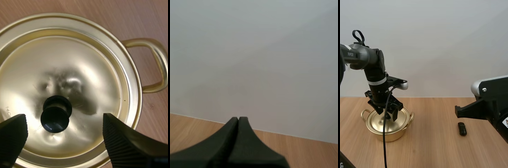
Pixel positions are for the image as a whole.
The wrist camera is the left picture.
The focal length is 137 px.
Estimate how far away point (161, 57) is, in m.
0.106
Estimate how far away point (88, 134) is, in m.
0.150
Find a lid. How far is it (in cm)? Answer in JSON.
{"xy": [69, 63], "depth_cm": 13.5}
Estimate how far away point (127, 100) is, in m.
0.138
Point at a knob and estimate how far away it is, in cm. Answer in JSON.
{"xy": [55, 118], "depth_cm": 11.2}
